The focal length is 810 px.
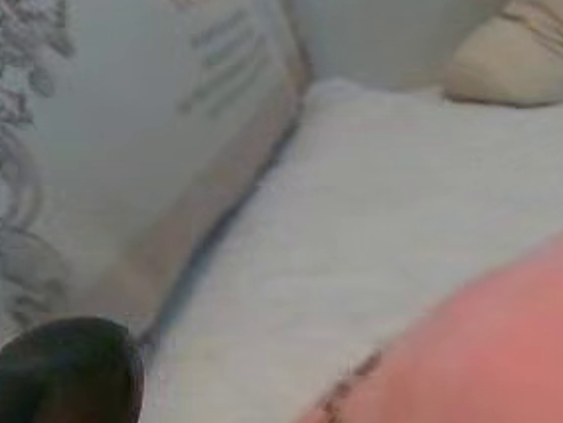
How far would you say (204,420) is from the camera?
0.504 metres

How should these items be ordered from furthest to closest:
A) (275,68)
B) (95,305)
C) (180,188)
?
(275,68), (180,188), (95,305)

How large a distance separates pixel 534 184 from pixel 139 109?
43.9cm

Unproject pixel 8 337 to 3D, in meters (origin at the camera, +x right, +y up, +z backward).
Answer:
(-0.134, -0.062, -0.406)

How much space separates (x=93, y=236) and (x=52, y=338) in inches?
16.63

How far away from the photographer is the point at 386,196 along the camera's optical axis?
33.49 inches

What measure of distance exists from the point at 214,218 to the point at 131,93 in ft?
0.515

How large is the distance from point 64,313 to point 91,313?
0.095 ft

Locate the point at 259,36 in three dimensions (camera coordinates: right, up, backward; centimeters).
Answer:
(-2.5, 20.6, -99.3)

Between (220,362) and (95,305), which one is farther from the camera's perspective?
(220,362)

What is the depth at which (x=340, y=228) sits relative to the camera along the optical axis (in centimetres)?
78.8

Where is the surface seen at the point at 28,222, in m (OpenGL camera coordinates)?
(-0.137, -0.007, -0.451)

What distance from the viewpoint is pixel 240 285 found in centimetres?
68.4

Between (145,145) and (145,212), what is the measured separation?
0.181ft

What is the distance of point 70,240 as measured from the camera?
481 millimetres

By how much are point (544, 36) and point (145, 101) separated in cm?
71.6

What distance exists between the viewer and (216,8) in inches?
33.86

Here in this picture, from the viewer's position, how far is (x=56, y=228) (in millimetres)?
472

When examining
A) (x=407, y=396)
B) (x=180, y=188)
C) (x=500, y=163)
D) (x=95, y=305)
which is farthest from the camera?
(x=500, y=163)

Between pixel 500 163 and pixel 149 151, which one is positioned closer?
pixel 149 151

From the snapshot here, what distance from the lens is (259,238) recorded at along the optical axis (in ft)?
2.555

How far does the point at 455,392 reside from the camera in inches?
12.64
